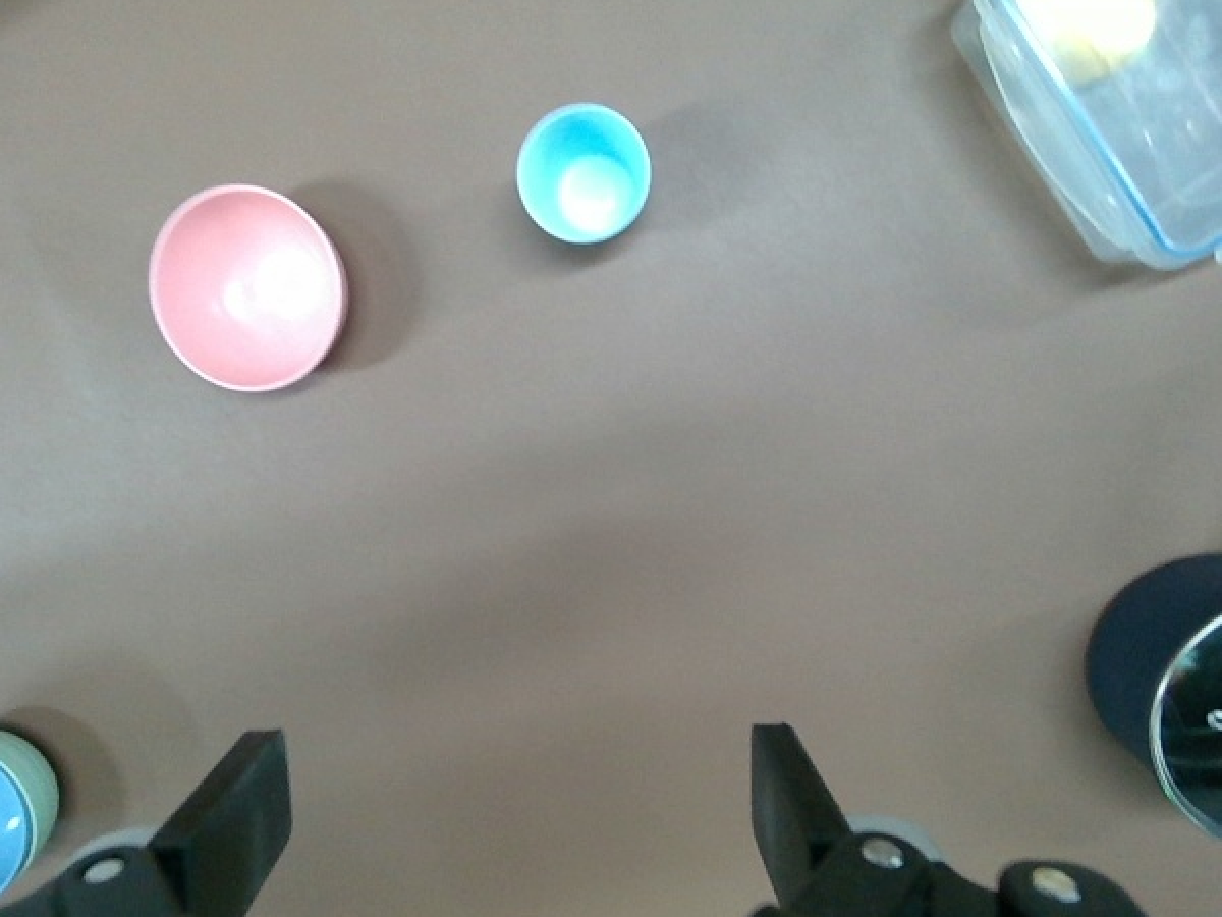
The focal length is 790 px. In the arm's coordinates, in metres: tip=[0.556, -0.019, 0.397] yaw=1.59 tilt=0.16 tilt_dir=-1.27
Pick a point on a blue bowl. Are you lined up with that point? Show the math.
Blue bowl: at (581, 166)
Where the gripper would land: (640, 443)
Gap right in the picture ~ -0.039 m
Gap up in the picture ~ 0.189 m
Picture right, in the arm's axes = (cos(yaw), sin(yaw)) = (cos(1.59), sin(1.59)) = (-0.019, 1.000)
Picture up, in the arm's axes = (-sin(yaw), cos(yaw)) = (-1.000, -0.019)
Move = gap right * picture right + gap up * picture up = -0.039 * (-0.019, 1.000) + 0.189 * (-1.000, -0.019) = (-0.188, -0.043) m
New position = tip + move = (0.556, -0.019) + (-0.188, -0.043) = (0.368, -0.062) m
Length of the move = sqrt((-0.188)**2 + (-0.043)**2) = 0.193 m
Lined up (within 0.02 m)? 0.193 >= 0.02, so no
